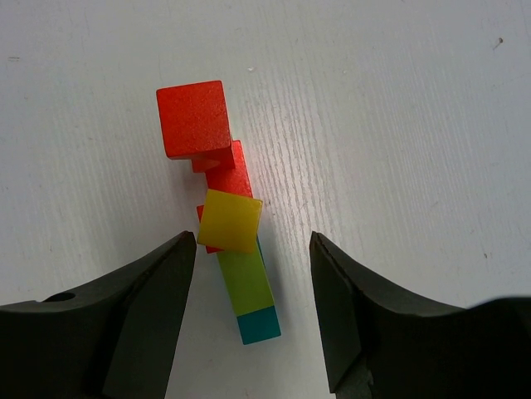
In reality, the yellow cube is 25 mm wide.
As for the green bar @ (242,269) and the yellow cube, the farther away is the green bar.
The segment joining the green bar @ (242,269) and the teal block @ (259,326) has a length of 42 mm.
